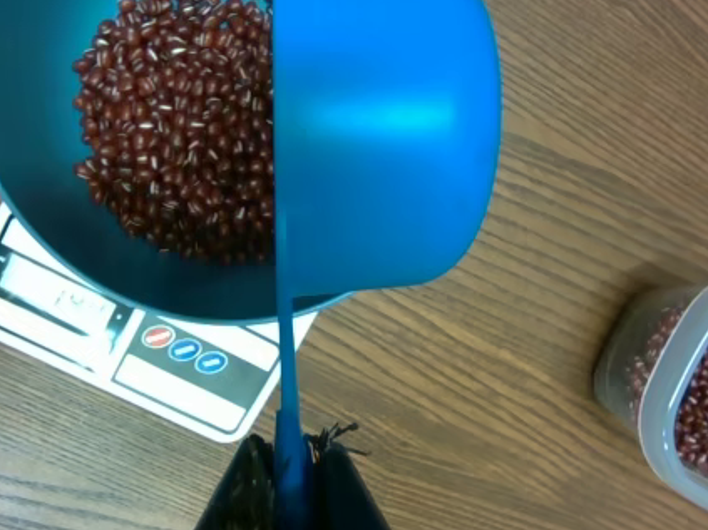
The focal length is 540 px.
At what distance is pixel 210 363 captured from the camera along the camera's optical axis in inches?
10.38

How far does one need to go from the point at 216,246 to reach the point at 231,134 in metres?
0.045

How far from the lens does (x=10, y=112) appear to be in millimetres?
175

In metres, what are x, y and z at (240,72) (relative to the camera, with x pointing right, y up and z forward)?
(-0.045, 0.076, 0.213)

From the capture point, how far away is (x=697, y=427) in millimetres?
321

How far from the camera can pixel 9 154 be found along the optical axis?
0.553 feet

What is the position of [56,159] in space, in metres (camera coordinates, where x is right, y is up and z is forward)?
(-0.113, 0.040, 0.196)

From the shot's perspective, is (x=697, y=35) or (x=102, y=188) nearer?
(x=102, y=188)

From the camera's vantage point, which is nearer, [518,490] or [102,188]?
[102,188]

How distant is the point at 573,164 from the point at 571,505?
208mm

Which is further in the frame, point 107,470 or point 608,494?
point 608,494

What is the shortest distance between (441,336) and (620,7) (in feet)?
0.685

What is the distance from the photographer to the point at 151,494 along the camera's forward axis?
0.925 ft

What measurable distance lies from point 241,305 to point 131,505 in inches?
6.57

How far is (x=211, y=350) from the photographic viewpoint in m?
0.262

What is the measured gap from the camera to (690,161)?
0.335m

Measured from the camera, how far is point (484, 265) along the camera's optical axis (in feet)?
1.023
